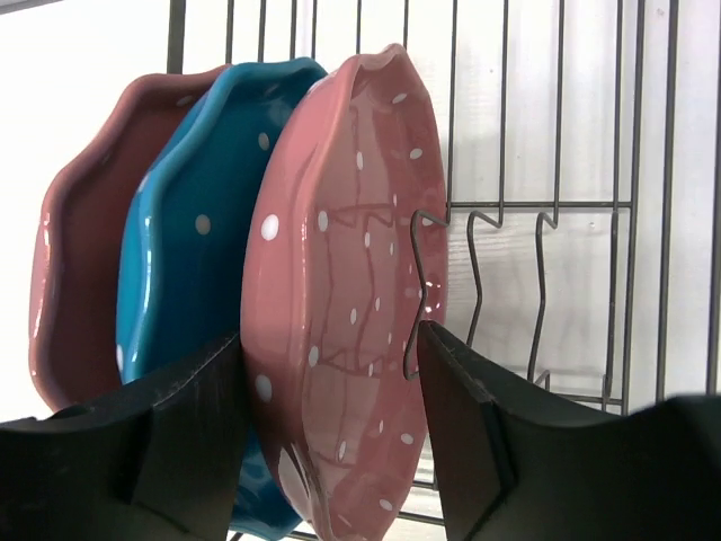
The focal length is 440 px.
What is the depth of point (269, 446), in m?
0.120
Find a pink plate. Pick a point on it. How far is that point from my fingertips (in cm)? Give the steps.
Where the fingertips would meet: pixel (339, 328), depth ≈ 14.9 cm
Pink plate: pixel (73, 287), depth ≈ 13.2 cm
Forward = object depth - fingertip depth = 13.2 - 14.9 = -1.7 cm
Right of the fingertips ≈ -8.0 cm
Down from the fingertips ≈ -1.4 cm
Total distance = sqrt(forward^2 + right^2 + down^2) = sqrt((-1.7)^2 + (-8.0)^2 + (-1.4)^2) = 8.3 cm
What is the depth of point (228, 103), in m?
0.138
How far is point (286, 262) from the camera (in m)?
0.112
